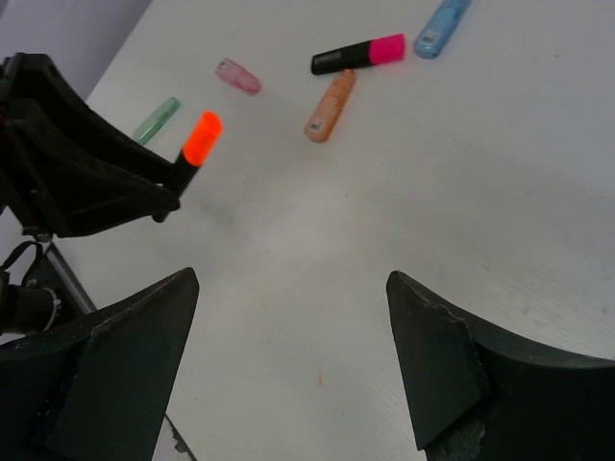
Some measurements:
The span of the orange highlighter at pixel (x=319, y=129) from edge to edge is 0.027 m.
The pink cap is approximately 0.025 m in width.
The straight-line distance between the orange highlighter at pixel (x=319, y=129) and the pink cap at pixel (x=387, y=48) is 0.105 m.
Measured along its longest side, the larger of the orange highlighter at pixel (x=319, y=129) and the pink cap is the orange highlighter.
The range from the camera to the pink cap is 0.377 m.
